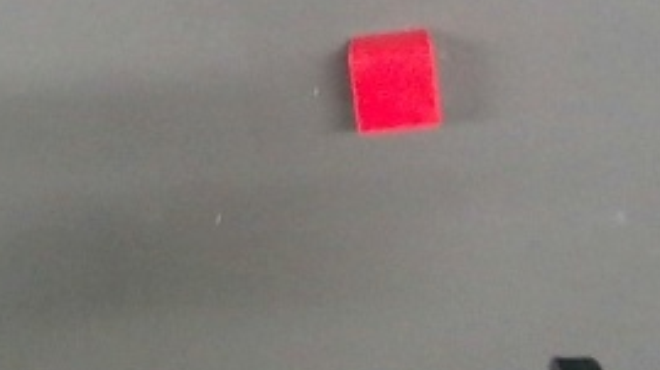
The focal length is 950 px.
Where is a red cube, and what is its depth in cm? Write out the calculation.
Location: (396, 96)
Opposite edges: (389, 35), (399, 130)
Size in pixels = sqrt((399 - 389)**2 + (130 - 35)**2) = 96 px
Real size ~ 4.2 cm
Depth = focal length * real size / size in pixels = 950 * 4.2 / 96 = 41.6 cm
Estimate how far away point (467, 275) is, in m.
0.453
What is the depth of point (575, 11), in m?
0.424
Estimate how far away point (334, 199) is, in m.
0.449
